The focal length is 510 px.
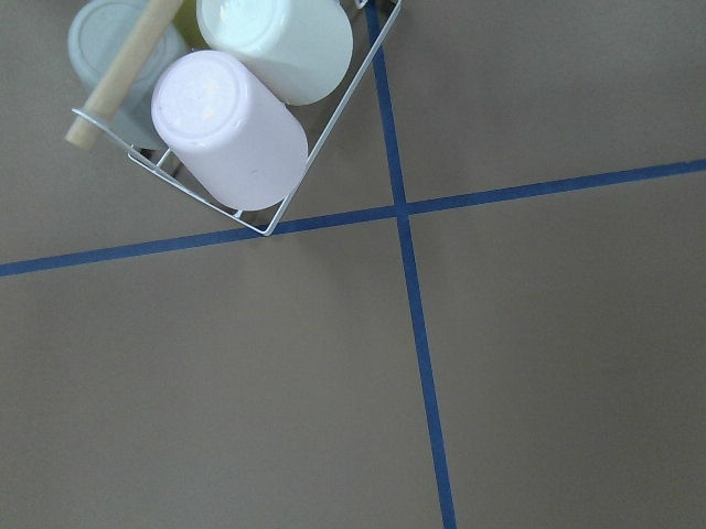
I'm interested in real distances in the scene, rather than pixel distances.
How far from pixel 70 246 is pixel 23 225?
0.044 meters

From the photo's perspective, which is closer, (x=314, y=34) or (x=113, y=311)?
(x=314, y=34)

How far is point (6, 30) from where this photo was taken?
0.441 metres

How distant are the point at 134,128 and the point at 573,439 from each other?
1.255ft

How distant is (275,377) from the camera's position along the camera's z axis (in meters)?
0.411

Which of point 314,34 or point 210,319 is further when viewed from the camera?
point 210,319

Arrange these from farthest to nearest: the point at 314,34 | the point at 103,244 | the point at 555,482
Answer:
the point at 103,244 → the point at 555,482 → the point at 314,34

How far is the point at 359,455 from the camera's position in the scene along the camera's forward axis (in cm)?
40.4

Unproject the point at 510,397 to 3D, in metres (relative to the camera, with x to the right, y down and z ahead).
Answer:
(0.123, 0.102, 0.403)

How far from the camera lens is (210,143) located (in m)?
0.260

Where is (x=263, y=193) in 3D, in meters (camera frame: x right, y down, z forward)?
(-0.056, -0.046, 0.315)

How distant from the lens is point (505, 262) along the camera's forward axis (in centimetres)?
41.1

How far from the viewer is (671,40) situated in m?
0.419

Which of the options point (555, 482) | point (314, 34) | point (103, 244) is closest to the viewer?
point (314, 34)

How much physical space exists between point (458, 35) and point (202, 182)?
25.7 centimetres

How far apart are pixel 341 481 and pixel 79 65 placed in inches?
13.13

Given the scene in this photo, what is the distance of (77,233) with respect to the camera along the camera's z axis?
0.426 metres

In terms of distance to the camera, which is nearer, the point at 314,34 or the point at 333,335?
the point at 314,34

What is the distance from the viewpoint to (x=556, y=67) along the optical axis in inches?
16.57

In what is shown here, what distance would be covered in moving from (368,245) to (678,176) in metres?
0.255

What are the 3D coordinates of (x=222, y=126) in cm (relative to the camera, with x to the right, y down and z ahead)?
(-6.6, -7.1, 25.8)

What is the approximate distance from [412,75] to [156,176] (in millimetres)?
228

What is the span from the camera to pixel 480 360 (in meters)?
0.406
